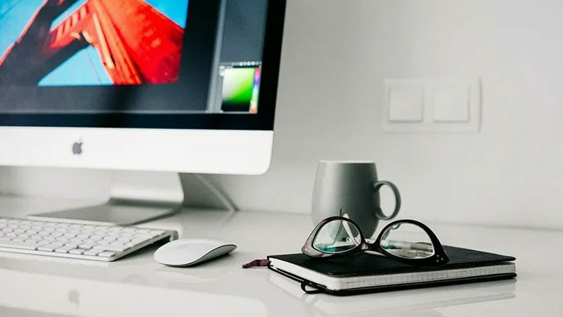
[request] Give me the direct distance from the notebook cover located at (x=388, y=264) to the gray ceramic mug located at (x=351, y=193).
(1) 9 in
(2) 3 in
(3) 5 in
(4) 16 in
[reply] 1
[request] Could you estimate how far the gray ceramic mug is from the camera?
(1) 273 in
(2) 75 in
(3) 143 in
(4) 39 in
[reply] 4
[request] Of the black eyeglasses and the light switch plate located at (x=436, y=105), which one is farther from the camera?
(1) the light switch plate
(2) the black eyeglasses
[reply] 1
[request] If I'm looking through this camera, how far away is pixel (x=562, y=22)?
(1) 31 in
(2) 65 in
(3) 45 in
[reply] 3
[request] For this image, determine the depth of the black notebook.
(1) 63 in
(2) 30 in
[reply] 2
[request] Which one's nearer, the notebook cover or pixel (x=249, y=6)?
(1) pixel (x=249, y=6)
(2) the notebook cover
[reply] 2
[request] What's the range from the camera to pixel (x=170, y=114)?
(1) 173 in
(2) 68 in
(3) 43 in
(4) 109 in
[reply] 3
